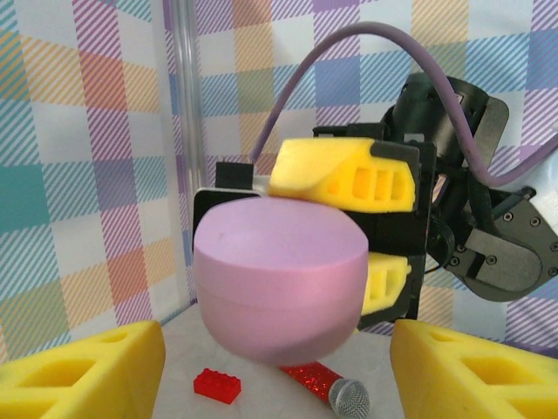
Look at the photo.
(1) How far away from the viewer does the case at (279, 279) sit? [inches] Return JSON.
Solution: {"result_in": 2.8}
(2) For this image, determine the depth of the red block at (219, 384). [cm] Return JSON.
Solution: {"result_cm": 48.7}
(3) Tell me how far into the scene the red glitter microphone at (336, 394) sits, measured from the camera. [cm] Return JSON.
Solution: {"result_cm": 43.1}
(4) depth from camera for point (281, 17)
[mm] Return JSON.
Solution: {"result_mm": 680}
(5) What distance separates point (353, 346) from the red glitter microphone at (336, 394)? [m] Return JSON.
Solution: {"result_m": 0.183}
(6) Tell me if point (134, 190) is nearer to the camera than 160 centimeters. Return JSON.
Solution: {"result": true}
